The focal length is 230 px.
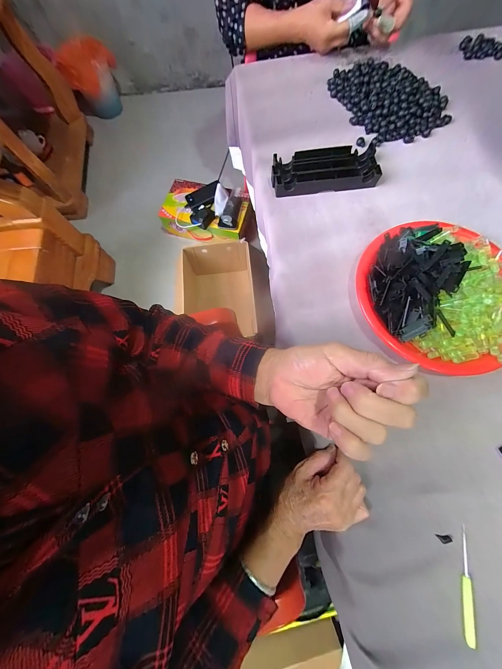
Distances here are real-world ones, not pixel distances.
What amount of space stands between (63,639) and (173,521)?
0.242 feet

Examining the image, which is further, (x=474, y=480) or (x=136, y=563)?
(x=474, y=480)

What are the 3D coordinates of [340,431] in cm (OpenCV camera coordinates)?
(6.6, 7.1, 17.0)

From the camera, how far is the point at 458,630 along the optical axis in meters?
0.269

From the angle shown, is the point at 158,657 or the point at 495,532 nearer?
the point at 158,657

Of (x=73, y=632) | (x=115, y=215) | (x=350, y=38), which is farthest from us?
(x=115, y=215)

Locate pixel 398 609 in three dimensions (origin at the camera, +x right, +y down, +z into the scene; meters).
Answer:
(0.175, 0.326, 0.275)

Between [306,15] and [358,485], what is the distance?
955 mm

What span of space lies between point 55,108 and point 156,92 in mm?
561

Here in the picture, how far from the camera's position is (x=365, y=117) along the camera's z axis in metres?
0.510

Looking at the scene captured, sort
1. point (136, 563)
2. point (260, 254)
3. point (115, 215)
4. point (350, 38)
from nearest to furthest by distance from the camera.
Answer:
point (136, 563) < point (350, 38) < point (260, 254) < point (115, 215)

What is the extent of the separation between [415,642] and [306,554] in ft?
1.272

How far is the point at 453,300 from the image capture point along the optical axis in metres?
0.348

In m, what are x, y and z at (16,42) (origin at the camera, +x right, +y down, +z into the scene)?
(-0.890, -1.108, 0.880)

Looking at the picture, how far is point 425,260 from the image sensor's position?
13.92 inches

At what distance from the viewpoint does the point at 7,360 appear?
15.4 centimetres

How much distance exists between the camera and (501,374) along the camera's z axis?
35.1cm

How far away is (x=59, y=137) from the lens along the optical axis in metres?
1.199

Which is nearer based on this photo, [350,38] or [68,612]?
[68,612]

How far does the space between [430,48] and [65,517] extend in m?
1.094

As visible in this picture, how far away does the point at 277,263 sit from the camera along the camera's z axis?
16.69 inches

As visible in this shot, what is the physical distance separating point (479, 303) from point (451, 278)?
0.056 m

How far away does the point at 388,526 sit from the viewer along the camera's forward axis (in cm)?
29.9
